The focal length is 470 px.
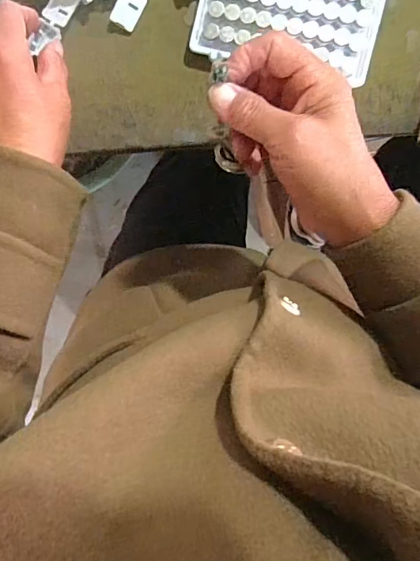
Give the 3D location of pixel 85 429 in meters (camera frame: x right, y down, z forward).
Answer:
(-0.051, 0.059, 0.192)

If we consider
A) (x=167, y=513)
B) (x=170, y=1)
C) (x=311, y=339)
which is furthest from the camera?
(x=170, y=1)

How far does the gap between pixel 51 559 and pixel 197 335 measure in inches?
4.57

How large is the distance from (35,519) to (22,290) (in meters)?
0.142

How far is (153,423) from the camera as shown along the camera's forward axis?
8.41 inches

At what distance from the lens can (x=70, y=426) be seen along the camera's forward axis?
19.0cm

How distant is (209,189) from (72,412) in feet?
1.392

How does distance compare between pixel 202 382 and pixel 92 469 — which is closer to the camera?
pixel 92 469

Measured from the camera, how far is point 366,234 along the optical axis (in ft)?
0.859

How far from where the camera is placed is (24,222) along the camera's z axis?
0.270 metres

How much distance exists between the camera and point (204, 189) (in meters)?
0.580

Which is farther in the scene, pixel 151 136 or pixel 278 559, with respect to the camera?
pixel 151 136

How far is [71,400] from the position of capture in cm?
20.3

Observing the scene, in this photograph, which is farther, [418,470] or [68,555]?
[418,470]

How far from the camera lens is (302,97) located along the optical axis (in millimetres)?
260

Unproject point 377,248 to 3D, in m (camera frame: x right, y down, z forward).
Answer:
(0.092, -0.019, 0.263)

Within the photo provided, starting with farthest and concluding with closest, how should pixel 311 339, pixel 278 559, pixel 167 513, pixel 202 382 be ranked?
pixel 311 339
pixel 202 382
pixel 167 513
pixel 278 559

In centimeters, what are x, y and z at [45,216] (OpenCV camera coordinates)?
(-10.2, -4.0, 28.2)

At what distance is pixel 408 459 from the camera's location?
19.6 centimetres

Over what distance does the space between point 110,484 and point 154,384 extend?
46mm

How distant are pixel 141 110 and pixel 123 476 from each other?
0.848 ft

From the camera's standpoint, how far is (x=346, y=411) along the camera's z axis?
0.210 meters

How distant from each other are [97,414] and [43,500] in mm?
37
